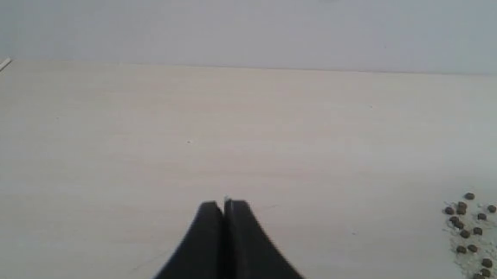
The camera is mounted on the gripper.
* **the beans @ (466, 229) depth from viewpoint:** 0.397 metres
* **the beans @ (466, 229) lateral offset:** right 0.227 metres
